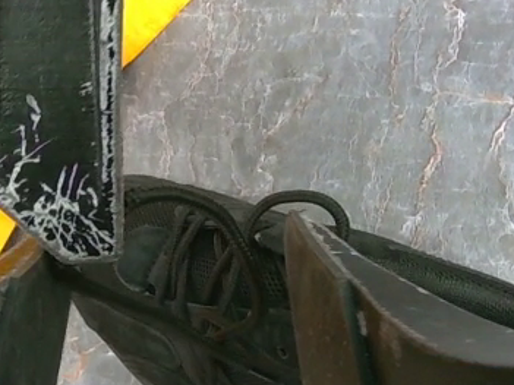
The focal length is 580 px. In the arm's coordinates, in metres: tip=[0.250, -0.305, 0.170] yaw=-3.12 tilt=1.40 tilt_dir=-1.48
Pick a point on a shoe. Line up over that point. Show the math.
Shoe: pixel (189, 308)
Spot straight below the gripper: (180, 228)
Offset right in the picture ≈ -0.029 m
Offset up in the picture ≈ 0.000 m
Picture right, in the arm's axes = (cos(yaw), sin(yaw)) = (cos(-3.12), sin(-3.12)) = (-1.000, -0.022)
Picture up, in the arm's axes = (-sin(yaw), cos(yaw)) = (0.022, -1.000)
Move = offset right · picture right + offset up · picture up = -0.029 · (-1.000, -0.022) + 0.000 · (0.022, -1.000) = (0.029, 0.001) m
Target = tip + move = (0.250, -0.305) + (0.029, 0.001) = (0.279, -0.304) m
Length of the move = √(0.029² + 0.001²) = 0.029 m
Lined up before the move (within 0.02 m)? 0.029 ≥ 0.02, so no
